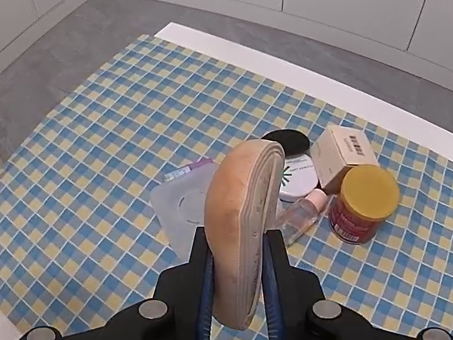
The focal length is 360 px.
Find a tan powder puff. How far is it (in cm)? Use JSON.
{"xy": [243, 229], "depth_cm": 9.7}
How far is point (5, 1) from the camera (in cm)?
109.3
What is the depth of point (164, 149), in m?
0.409
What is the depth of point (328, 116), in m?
0.440
